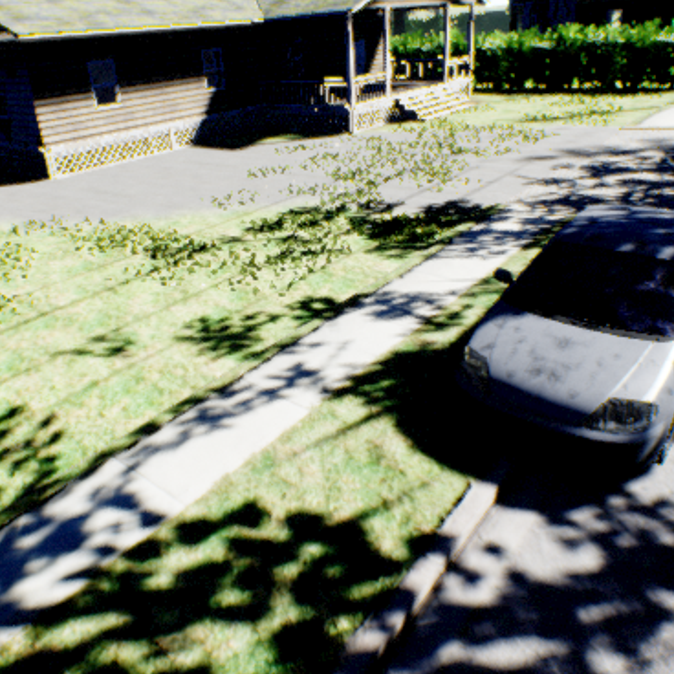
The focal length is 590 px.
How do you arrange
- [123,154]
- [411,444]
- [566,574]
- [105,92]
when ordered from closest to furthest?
[566,574] < [411,444] < [123,154] < [105,92]

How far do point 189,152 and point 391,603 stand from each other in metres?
20.0

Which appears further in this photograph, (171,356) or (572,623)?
(171,356)

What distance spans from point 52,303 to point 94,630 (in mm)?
6790

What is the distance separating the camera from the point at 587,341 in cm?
575

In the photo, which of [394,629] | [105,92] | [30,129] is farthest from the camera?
[105,92]

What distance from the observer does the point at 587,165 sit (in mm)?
15876

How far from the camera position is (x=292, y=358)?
761cm

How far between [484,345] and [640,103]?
24.0 metres

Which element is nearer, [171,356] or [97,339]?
[171,356]

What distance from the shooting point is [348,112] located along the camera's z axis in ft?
72.8

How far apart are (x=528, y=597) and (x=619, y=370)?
2106 millimetres

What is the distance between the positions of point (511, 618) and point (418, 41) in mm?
35229

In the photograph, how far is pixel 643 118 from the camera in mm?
21151

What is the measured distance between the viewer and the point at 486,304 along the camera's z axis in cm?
868

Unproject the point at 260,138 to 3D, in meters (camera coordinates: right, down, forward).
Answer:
(-3.16, -8.21, 23.23)

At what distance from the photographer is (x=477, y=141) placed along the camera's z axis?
19.7 m

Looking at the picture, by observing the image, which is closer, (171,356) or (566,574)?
(566,574)

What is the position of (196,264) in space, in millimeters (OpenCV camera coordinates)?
(-2694, -1405, 10911)

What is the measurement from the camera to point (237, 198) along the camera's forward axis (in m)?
15.1

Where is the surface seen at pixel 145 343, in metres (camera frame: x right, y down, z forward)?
(-2.79, 0.07, 8.32)

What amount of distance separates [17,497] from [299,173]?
13439 mm

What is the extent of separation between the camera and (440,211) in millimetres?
12932
